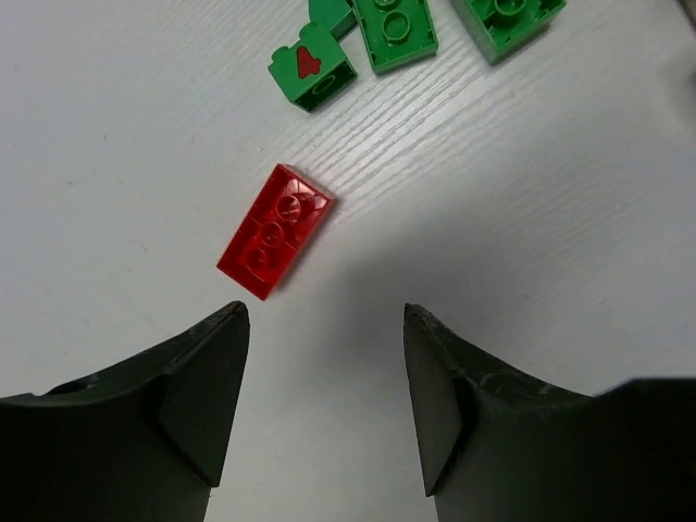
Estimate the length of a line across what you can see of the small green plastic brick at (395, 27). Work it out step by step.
Physical size ~ 3.2 cm
Endpoints: (363, 37), (431, 18)
Apparent size = sqrt((431 - 363)**2 + (37 - 18)**2) = 71 px
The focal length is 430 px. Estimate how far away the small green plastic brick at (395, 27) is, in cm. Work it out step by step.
Distance from the camera = focal length * physical size / apparent size = 430 * 3.2 / 71 = 19.4 cm
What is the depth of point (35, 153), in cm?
25.6
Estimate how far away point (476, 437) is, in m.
0.068
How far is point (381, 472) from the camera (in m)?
0.254
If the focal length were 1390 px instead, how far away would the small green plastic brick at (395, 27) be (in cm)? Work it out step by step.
Distance from the camera = focal length * physical size / apparent size = 1390 * 3.2 / 71 = 62.6 cm
